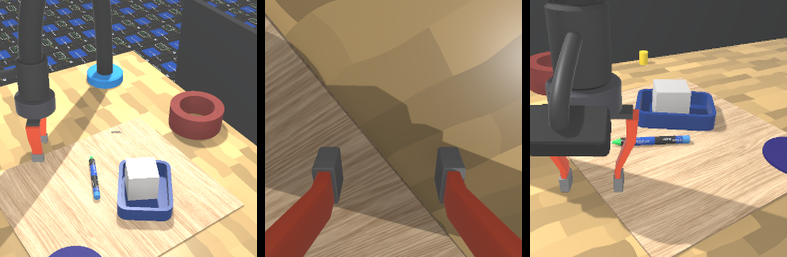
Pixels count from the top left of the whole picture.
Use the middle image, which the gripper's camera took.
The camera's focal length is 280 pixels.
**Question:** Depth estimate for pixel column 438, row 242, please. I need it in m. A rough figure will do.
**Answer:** about 0.19 m

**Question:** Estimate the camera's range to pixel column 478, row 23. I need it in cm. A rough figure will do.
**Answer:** about 12 cm

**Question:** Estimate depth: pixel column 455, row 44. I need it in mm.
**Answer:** about 127 mm

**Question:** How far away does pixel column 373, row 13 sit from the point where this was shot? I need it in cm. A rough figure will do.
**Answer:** about 12 cm

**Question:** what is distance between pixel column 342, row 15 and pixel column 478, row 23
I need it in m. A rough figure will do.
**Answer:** about 0.06 m

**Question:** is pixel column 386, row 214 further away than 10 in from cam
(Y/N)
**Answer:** N

